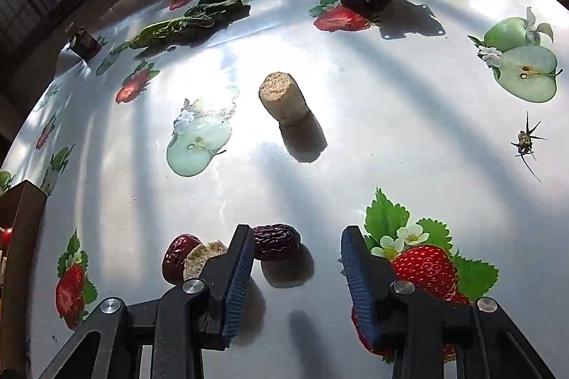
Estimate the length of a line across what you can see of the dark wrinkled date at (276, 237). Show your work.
Physical size ≈ 1.9 cm
Opposite edges: (276, 223), (278, 260)
Size in pixels = √((278 − 276)² + (260 − 223)²) = 37 px
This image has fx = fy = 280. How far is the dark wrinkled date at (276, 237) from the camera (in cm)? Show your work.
Distance from the camera = focal length × physical size / size in pixels = 280 × 1.9 / 37 = 14.4 cm
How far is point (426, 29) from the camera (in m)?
0.216
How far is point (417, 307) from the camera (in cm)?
6.7
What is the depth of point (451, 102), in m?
0.167
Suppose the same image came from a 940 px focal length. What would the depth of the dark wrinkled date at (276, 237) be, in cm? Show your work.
Distance from the camera = focal length × physical size / size in pixels = 940 × 1.9 / 37 = 48.3 cm
